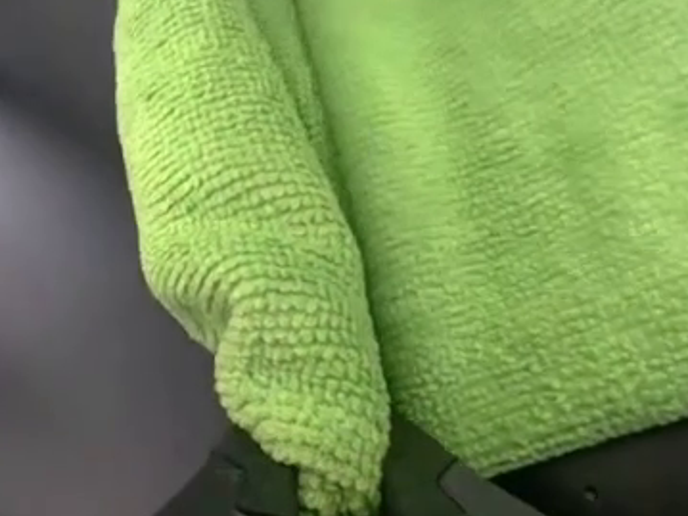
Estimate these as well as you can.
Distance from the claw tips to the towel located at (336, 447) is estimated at 3.5 centimeters.
